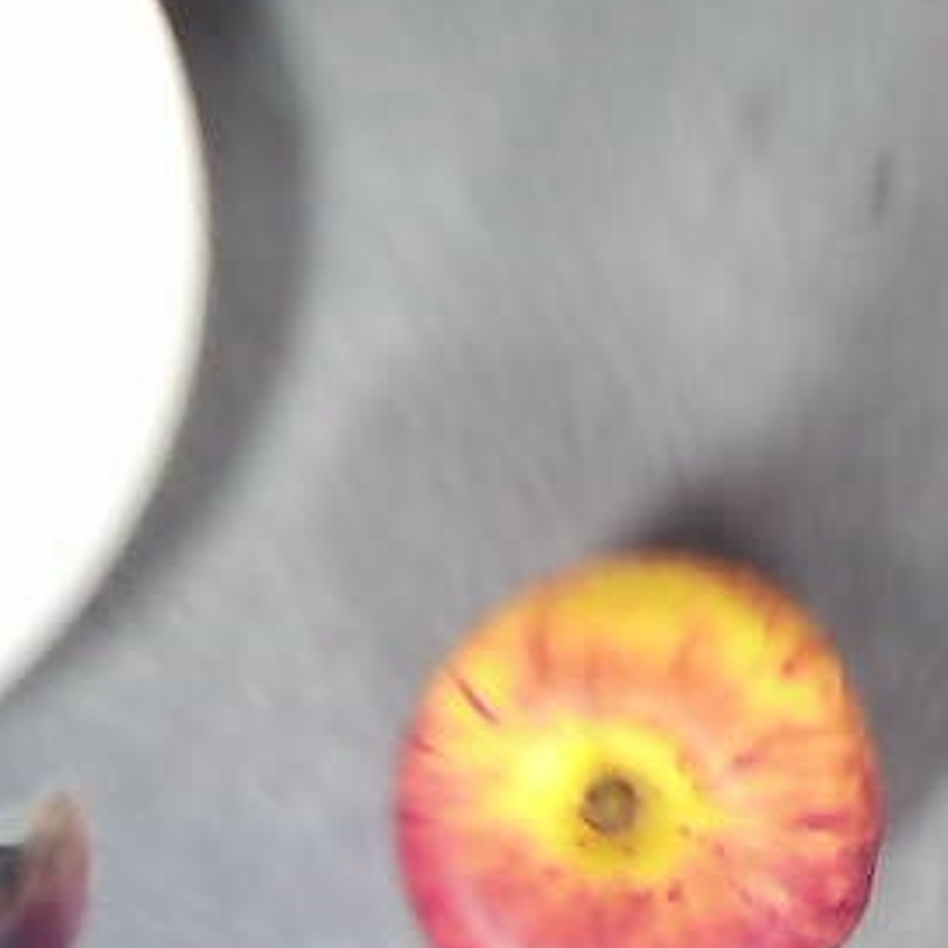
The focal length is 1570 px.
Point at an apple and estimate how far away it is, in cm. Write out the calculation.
Location: (638, 820)
Edges: (418, 909), (862, 711)
Size in the image = sqrt((862 - 418)^2 + (909 - 711)^2) = 486 px
Actual size ≈ 6.6 cm
Distance = focal length * actual size / size in the image = 1570 * 6.6 / 486 = 21.3 cm
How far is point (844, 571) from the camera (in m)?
0.273
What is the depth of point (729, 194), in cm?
27.8
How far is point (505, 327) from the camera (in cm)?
27.7
